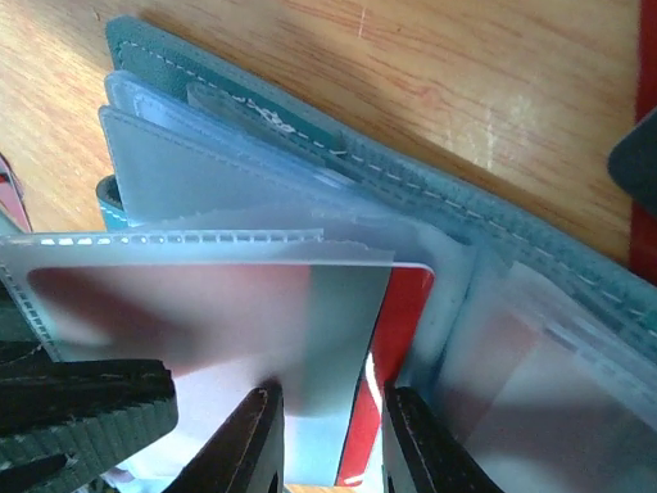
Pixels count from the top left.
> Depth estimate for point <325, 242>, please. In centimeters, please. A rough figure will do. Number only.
7
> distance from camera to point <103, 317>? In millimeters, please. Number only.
74
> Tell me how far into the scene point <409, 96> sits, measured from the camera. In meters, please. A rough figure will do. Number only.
0.06
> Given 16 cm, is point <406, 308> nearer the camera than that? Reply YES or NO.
YES
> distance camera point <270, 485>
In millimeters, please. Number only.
88
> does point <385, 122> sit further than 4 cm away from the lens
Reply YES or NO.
YES
